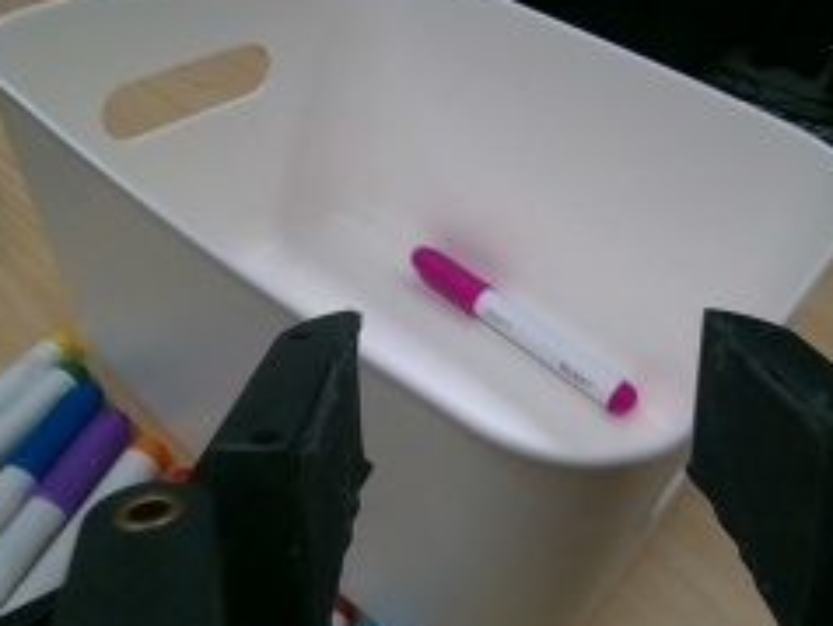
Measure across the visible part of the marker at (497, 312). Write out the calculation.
Real size ≈ 12.8 cm
Edges: (413, 255), (630, 402)
Apparent size = √((630 - 413)² + (402 - 255)²) = 262 px
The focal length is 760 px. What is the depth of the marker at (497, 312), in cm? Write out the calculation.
Depth = focal length · real size / apparent size = 760 · 12.8 / 262 = 37.1 cm
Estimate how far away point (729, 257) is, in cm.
29.3
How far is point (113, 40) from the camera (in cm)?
28.3
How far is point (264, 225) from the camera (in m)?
0.392
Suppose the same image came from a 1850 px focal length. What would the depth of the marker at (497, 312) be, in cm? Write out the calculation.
Depth = focal length · real size / apparent size = 1850 · 12.8 / 262 = 90.4 cm
